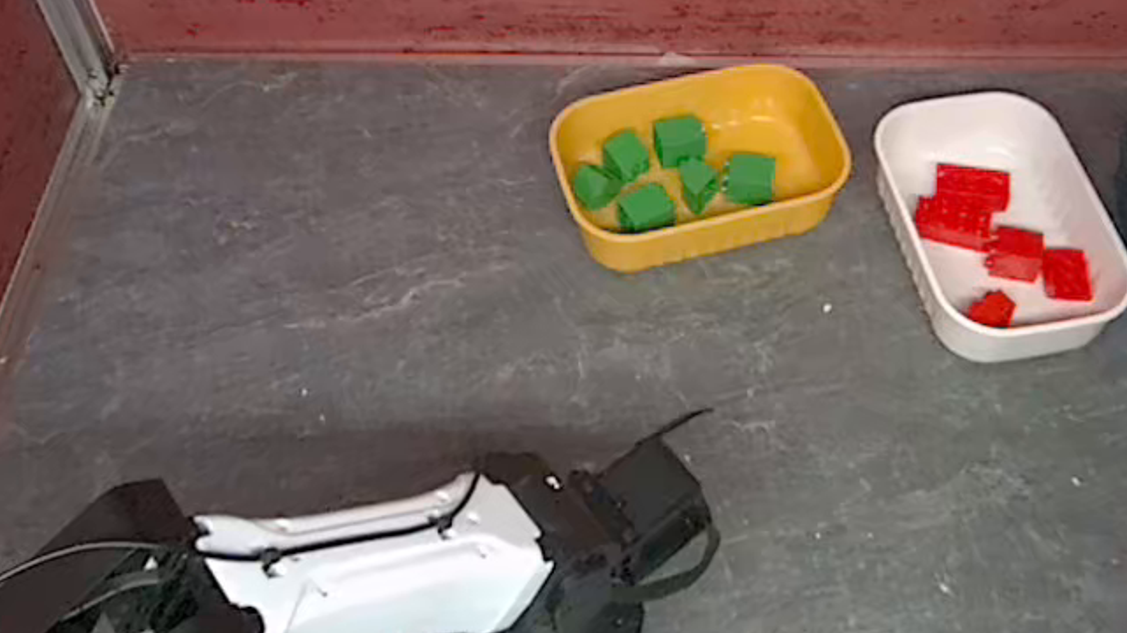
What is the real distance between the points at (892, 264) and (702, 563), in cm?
41.7
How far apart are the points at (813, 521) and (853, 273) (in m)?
0.231
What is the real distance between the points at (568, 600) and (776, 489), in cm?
34.5
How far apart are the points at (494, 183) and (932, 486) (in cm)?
46.1
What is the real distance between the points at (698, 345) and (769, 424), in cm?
9.0
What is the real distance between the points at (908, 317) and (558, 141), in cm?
33.1
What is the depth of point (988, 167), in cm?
114.9
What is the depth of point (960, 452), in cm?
98.4
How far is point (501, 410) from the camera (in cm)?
101.4
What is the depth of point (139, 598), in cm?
50.3
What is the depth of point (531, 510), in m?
0.631
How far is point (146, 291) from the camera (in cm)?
107.6
